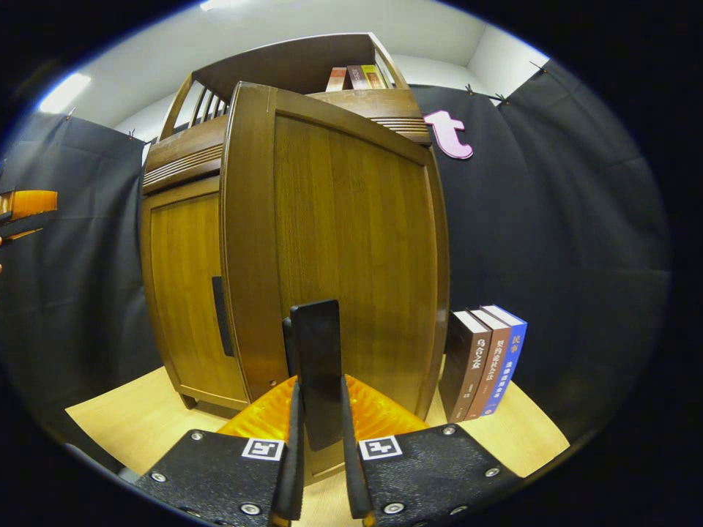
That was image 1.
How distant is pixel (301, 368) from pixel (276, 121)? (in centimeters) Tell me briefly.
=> ~20.4 centimetres
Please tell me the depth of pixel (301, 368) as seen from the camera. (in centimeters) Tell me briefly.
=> About 11.9 centimetres from the camera.
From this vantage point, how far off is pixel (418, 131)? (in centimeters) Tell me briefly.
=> Its depth is about 30.7 centimetres.
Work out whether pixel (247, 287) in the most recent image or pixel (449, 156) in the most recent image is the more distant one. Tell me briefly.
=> It would be pixel (449, 156) in the most recent image.
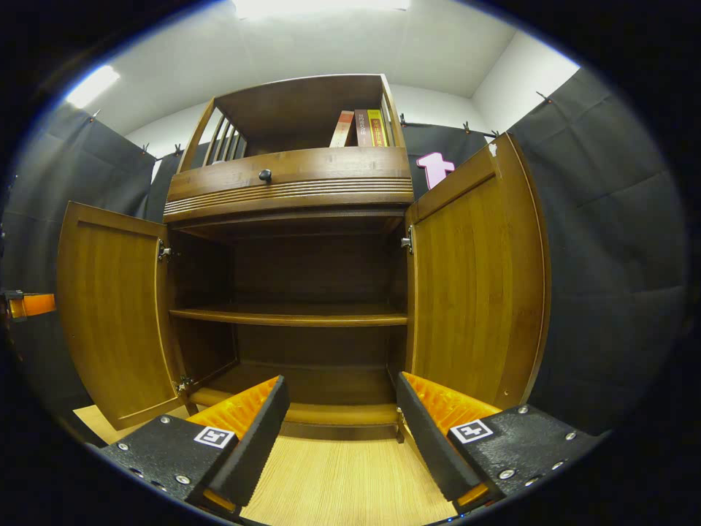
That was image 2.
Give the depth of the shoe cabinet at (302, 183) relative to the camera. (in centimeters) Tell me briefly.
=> Around 43.3 centimetres.
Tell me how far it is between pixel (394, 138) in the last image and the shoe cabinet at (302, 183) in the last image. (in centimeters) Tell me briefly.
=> Straight line: 27.2 centimetres.
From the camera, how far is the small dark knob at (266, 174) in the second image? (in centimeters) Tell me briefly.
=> Around 41.4 centimetres.
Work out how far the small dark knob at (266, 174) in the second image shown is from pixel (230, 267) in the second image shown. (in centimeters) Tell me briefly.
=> About 49.9 centimetres, straight-line.
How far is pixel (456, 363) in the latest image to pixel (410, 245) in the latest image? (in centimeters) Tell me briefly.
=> I'd say 24.9 centimetres.
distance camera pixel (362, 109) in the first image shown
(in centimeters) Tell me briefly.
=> Looks like 31.3 centimetres.
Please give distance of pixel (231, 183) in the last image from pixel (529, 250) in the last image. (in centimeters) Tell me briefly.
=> Best guess: 52.7 centimetres.
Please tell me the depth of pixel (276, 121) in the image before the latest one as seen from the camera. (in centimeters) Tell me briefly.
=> Estimated at 15.0 centimetres.
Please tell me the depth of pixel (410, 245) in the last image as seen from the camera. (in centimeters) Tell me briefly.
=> Roughly 42.1 centimetres.
